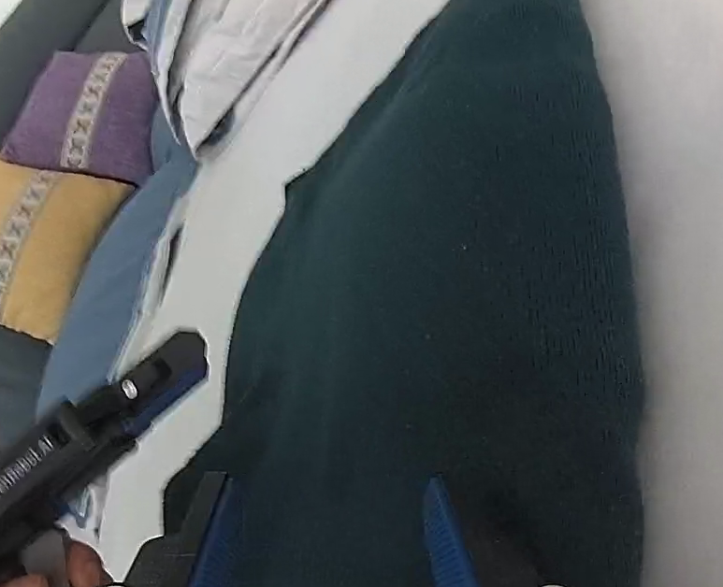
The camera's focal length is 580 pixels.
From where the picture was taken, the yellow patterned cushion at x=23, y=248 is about 123 centimetres away.
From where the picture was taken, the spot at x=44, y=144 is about 131 centimetres away.
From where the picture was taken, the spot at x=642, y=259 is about 16 centimetres away.
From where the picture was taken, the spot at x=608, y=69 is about 20 centimetres away.
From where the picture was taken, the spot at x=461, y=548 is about 9 centimetres away.
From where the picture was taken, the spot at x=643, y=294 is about 15 centimetres away.
